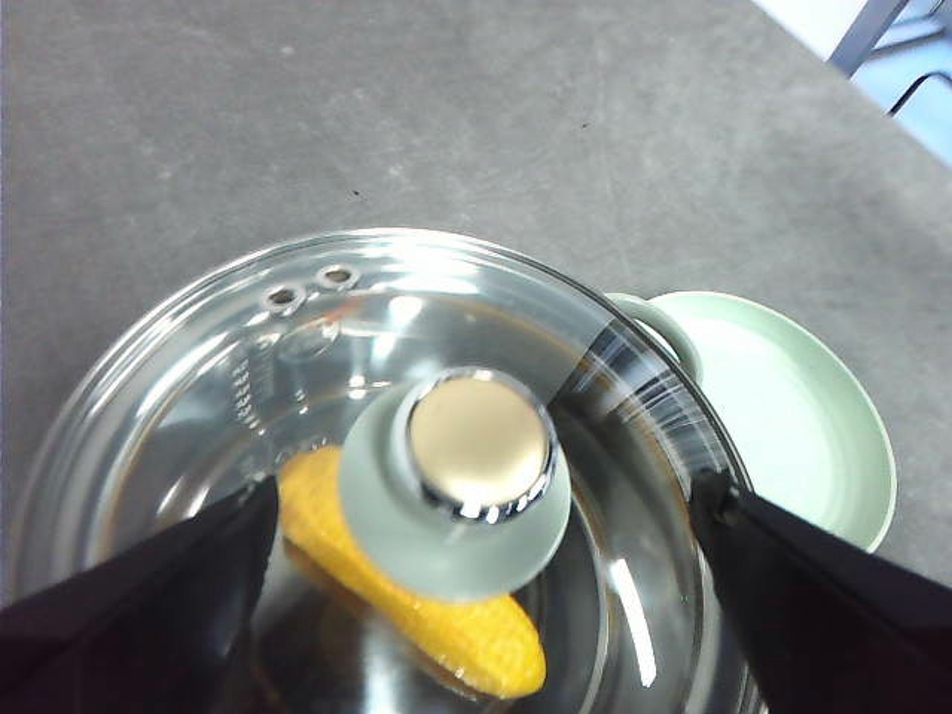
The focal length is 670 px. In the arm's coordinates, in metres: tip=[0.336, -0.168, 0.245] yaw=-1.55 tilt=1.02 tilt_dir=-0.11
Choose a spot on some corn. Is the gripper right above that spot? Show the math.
Corn: pixel (484, 640)
Going straight down, the gripper lands at: (438, 597)
Gap right in the picture ≈ 0.029 m
Gap up in the picture ≈ 0.010 m, ignoring height (the point only appears below the landing spot because of the viewpoint)
Picture right, in the arm's axes = (cos(yaw), sin(yaw)) = (cos(-1.55), sin(-1.55)) = (0.021, -1.000)
Picture up, in the arm's axes = (-sin(yaw), cos(yaw)) = (1.000, 0.021)
Move = gap right × picture right + gap up × picture up = 0.029 × (0.021, -1.000) + 0.010 × (1.000, 0.021) = (0.011, -0.029) m
New position = tip + move = (0.336, -0.168) + (0.011, -0.029) = (0.347, -0.197) m
Length of the move = √(0.011² + (-0.029)²) = 0.031 m
Lined up (within 0.02 m)? 0.031 ≥ 0.02, so no
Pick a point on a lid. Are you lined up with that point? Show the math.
Lid: pixel (262, 365)
Going straight down, the gripper lands at: (438, 597)
Gap right in the picture ≈ -0.069 m
Gap up in the picture ≈ 0.102 m
Picture right, in the arm's axes = (cos(yaw), sin(yaw)) = (cos(-1.55), sin(-1.55)) = (0.021, -1.000)
Picture up, in the arm's axes = (-sin(yaw), cos(yaw)) = (1.000, 0.021)
Move = gap right × picture right + gap up × picture up = -0.069 × (0.021, -1.000) + 0.102 × (1.000, 0.021) = (0.101, 0.071) m
New position = tip + move = (0.336, -0.168) + (0.101, 0.071) = (0.437, -0.097) m
Length of the move = √(0.101² + 0.071²) = 0.123 m
Lined up (within 0.02 m)? 0.123 ≥ 0.02, so no
